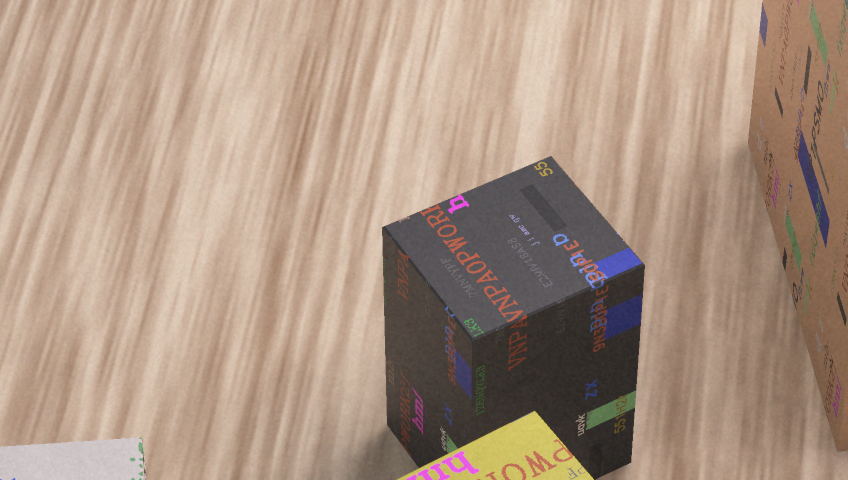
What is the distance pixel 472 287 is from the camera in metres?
1.10

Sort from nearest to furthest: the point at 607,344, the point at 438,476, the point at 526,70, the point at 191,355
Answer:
the point at 438,476 < the point at 607,344 < the point at 191,355 < the point at 526,70

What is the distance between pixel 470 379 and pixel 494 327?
0.03 meters

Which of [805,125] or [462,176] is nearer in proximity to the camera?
[805,125]

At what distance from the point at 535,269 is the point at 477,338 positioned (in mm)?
40

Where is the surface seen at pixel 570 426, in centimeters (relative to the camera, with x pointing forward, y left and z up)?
(115.1, -5.7, -7.2)

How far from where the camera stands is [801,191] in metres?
1.21

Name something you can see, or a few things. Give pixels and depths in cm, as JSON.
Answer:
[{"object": "box", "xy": [512, 320], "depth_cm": 108.7}]

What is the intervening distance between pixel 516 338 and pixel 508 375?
0.02m

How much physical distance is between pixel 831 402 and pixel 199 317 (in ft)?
0.87

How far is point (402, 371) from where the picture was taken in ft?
3.81

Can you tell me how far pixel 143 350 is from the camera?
1235mm

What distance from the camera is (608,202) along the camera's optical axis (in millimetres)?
1292

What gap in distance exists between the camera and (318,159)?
4.302 feet

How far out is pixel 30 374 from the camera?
1.23 meters

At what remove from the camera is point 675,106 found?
4.372 ft

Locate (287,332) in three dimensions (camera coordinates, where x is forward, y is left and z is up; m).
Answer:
(1.242, 0.057, -0.039)

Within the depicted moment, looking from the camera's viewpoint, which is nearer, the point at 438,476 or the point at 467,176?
the point at 438,476
